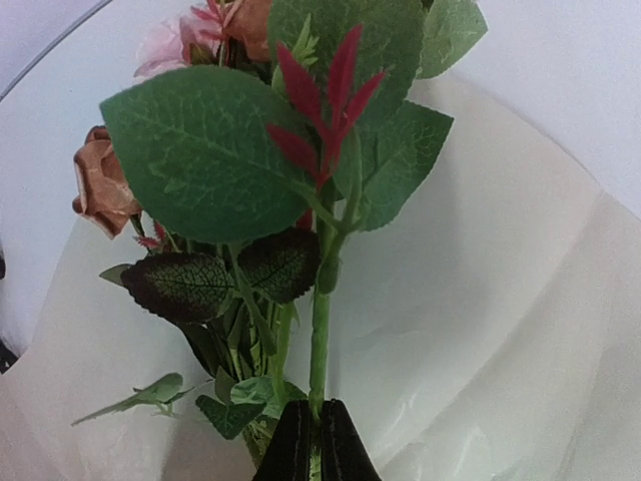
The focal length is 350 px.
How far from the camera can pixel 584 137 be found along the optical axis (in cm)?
12.5

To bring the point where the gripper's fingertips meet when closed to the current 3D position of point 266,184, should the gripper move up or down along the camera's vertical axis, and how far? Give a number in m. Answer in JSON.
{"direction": "up", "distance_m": 0.062}

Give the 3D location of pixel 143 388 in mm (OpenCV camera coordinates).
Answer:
(-114, 99, 199)

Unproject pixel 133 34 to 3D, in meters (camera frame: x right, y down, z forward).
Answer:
(-0.154, -0.177, 0.232)

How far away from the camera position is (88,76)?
0.25 meters

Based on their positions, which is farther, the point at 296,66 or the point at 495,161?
the point at 495,161

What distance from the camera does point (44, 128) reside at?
27.3cm

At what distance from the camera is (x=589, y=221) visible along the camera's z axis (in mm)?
123

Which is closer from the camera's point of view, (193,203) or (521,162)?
(193,203)

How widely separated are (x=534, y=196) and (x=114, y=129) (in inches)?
6.22

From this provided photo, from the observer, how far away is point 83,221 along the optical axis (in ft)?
0.75

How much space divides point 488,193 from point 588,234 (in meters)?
0.05

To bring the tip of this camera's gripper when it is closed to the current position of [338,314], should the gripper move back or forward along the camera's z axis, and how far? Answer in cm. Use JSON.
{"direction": "forward", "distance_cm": 6.6}

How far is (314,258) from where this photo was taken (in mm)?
79

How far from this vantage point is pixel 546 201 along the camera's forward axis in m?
0.13

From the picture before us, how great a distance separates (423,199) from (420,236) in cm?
1.7

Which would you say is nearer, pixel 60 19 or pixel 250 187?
pixel 250 187

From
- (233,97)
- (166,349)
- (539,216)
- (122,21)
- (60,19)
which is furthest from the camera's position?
(60,19)

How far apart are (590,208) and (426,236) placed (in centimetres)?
8.3

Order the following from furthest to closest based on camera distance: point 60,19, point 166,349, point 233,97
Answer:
point 60,19, point 166,349, point 233,97

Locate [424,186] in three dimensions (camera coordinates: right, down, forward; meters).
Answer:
(0.051, -0.025, 0.151)

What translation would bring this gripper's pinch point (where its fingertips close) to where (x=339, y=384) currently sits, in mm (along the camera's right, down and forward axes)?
(10, 18, 64)

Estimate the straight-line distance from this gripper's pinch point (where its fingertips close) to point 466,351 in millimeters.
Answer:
81

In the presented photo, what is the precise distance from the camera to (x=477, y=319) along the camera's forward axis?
0.456ft

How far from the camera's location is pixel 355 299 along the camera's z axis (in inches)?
6.23

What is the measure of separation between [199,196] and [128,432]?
0.775 ft

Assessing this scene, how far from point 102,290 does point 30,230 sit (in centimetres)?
14.7
